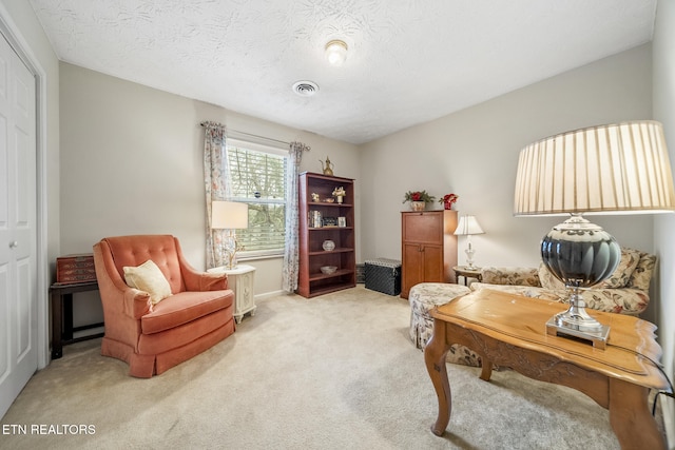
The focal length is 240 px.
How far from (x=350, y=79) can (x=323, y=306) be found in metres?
2.69

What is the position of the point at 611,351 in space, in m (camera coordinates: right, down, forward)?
(0.93, 0.43, 0.82)

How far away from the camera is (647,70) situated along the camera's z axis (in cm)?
205

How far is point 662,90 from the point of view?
1.55m

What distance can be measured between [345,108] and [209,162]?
1.86 m

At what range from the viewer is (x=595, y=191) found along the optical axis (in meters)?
0.77

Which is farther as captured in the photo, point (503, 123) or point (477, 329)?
point (503, 123)

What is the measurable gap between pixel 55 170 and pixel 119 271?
3.56 ft

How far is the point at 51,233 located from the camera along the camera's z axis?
205cm

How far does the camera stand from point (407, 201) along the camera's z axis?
394 cm

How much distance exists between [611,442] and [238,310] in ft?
9.31

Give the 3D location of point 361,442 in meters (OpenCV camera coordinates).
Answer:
(0.12, 1.09, 1.21)

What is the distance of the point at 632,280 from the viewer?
1783mm

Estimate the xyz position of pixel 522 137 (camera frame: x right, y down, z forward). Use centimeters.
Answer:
(211, -100, 274)

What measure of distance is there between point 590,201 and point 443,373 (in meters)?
1.00

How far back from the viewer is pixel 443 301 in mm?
2029

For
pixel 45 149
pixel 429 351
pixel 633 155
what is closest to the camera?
pixel 633 155

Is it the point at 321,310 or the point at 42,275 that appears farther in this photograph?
the point at 321,310

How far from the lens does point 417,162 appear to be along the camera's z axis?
3791mm

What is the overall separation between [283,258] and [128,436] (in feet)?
8.44

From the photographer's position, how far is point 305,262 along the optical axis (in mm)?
3605

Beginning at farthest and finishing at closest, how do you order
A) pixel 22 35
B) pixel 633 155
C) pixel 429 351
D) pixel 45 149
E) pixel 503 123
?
pixel 503 123 → pixel 45 149 → pixel 22 35 → pixel 429 351 → pixel 633 155
